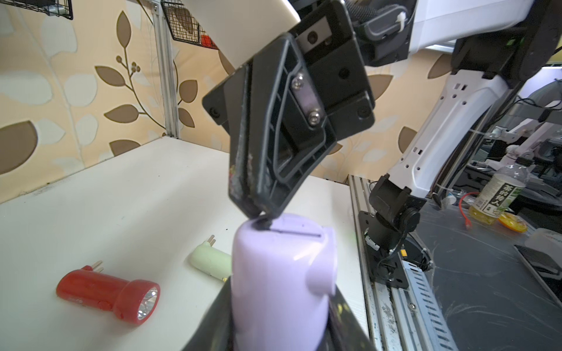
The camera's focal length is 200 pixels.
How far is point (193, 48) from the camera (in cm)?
67.8
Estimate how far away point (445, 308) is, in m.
0.34
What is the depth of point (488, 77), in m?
0.28
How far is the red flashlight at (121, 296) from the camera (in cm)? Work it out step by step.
Actual size ≈ 12.8 cm
Endpoints: (61, 279), (156, 307)
Size in pixels = √((156 - 61)² + (307 - 279)²) = 99 px
Depth = focal length · actual size / size in pixels = 200 · 12.8 / 99 = 25.9 cm
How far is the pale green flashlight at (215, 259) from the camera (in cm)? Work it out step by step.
Actual size ≈ 4.5 cm
Endpoints: (202, 271), (224, 252)
Size in pixels = √((224 - 202)² + (271 - 252)²) = 29 px
Depth = focal length · actual size / size in pixels = 200 · 4.5 / 29 = 31.0 cm
